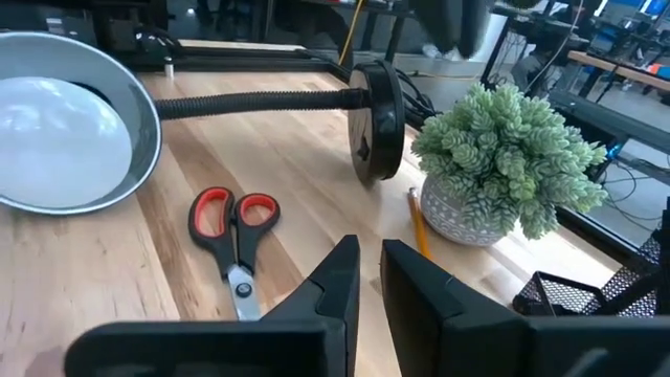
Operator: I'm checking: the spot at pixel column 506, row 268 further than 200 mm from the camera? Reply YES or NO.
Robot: YES.
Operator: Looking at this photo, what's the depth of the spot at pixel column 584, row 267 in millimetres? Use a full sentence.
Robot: The spot at pixel column 584, row 267 has a depth from the camera of 346 mm.
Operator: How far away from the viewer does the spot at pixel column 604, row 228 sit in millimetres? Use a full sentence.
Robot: The z-distance from the camera to the spot at pixel column 604, row 228 is 391 mm.
